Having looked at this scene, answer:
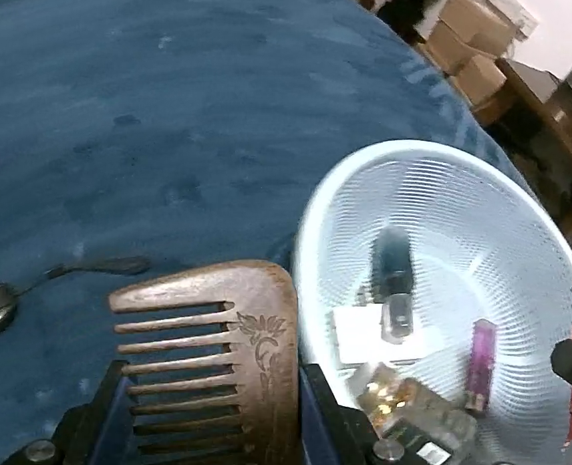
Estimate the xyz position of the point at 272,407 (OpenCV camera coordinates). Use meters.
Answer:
(-0.003, 0.047, 0.104)

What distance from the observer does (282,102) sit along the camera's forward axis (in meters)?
0.408

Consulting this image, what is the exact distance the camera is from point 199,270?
4.34 inches

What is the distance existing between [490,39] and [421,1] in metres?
0.423

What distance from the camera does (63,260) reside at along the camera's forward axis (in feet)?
0.822

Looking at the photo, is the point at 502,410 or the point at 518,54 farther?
the point at 518,54

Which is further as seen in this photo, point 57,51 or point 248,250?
point 57,51

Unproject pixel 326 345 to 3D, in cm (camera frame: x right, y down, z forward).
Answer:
(2.0, 5.3, 18.9)

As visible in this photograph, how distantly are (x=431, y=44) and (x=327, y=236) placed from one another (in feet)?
5.051

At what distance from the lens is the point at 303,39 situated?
0.505 meters

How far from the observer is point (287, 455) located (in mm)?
102

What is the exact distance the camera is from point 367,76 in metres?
0.487

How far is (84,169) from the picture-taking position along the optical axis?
0.297m

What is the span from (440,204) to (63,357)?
30.4 cm

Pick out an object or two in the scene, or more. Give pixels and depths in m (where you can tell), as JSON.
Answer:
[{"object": "pale blue mesh basket", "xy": [524, 225]}, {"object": "brown wooden comb", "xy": [222, 397], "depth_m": 0.100}, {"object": "white card", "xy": [355, 338], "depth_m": 0.261}, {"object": "clear glass bottle", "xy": [417, 412]}, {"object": "dark bottle", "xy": [394, 278], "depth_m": 0.277}]

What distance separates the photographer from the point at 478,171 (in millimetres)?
311

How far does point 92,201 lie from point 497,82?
1.384 metres

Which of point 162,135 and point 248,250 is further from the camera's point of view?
point 162,135
